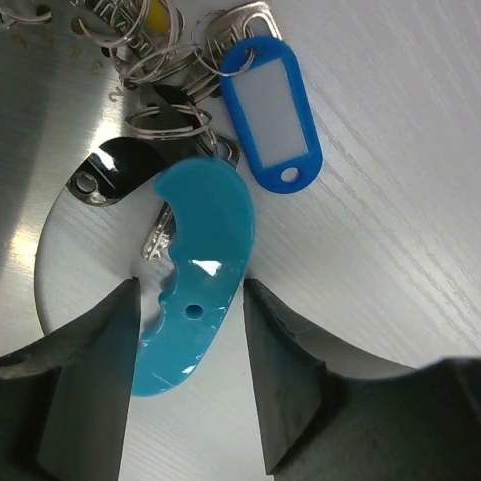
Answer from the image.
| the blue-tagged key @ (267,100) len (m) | 0.047 |
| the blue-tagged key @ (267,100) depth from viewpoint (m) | 0.112 |
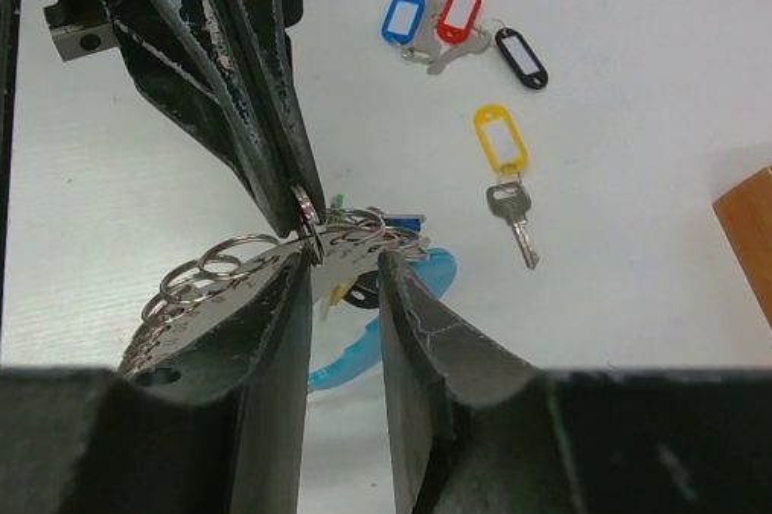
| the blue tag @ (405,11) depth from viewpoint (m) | 0.397 |
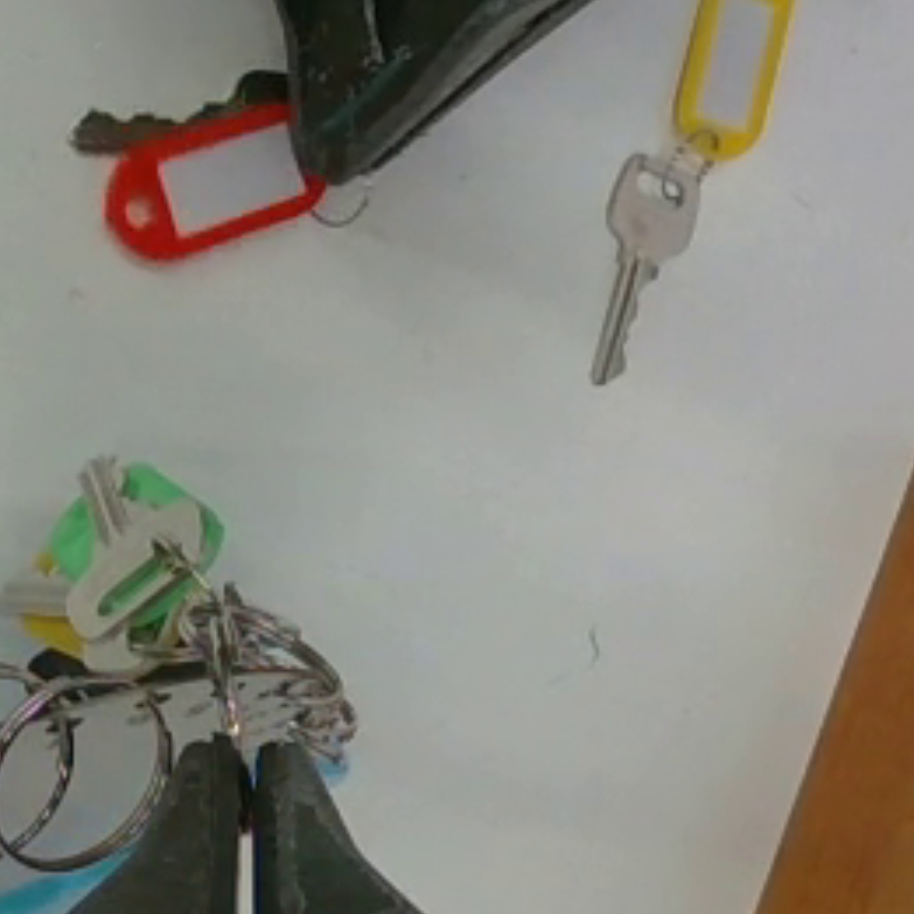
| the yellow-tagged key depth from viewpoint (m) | 0.314 |
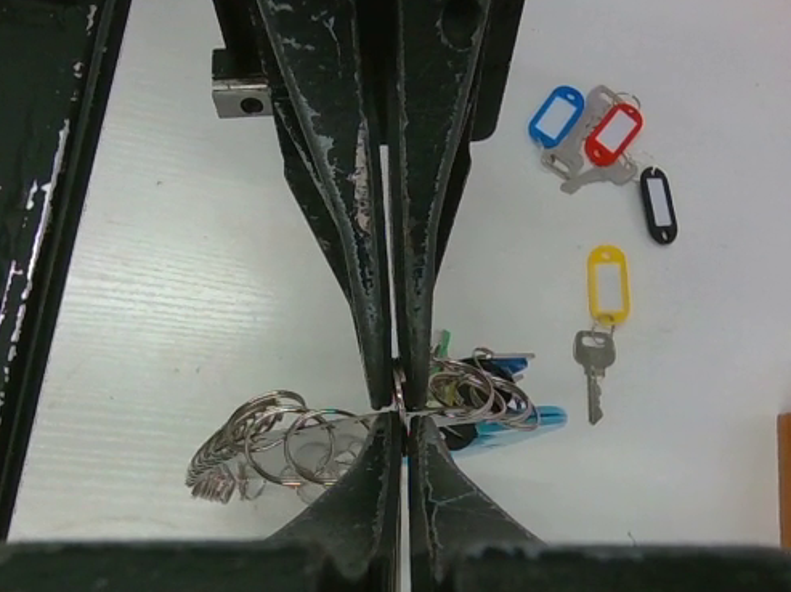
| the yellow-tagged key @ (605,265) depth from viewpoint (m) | 0.365 |
